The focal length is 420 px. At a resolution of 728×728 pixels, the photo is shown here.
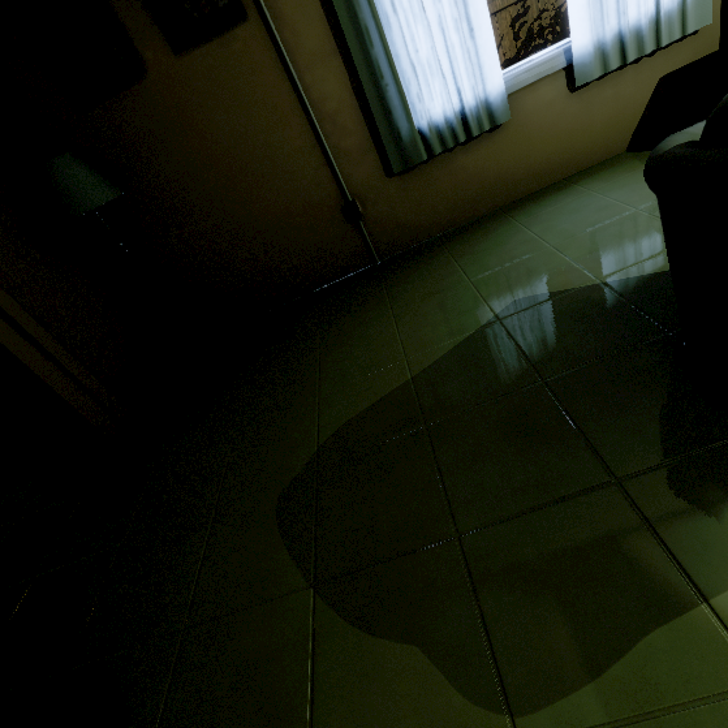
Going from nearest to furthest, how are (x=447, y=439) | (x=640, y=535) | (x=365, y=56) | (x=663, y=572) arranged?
1. (x=663, y=572)
2. (x=640, y=535)
3. (x=447, y=439)
4. (x=365, y=56)

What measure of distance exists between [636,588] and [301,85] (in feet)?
9.82

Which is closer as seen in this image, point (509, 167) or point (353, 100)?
point (353, 100)

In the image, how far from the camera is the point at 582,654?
97cm

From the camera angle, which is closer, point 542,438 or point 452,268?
point 542,438

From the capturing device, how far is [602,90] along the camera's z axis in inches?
107

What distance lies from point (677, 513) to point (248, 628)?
4.33 feet

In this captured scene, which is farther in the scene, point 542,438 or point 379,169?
point 379,169

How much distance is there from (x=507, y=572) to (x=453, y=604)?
0.17m

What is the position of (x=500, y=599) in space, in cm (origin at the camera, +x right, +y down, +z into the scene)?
(37, 63, 113)

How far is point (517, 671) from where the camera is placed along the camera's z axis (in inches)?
39.3

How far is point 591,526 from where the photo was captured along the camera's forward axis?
1162 mm

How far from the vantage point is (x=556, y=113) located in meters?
2.78

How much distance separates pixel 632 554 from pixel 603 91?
301cm

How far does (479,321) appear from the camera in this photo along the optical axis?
2.12 metres

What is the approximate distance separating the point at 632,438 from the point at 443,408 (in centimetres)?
69

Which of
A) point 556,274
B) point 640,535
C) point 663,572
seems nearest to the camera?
point 663,572

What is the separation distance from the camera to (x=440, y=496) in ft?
4.73

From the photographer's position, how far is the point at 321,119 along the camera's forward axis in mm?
2705

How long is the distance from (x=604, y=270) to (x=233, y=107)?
2.42m

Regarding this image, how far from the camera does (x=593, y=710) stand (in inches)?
35.2

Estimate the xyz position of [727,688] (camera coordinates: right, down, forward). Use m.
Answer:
(0.73, 0.65, 0.83)

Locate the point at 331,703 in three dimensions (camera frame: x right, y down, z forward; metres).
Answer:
(-0.08, 0.88, 1.12)
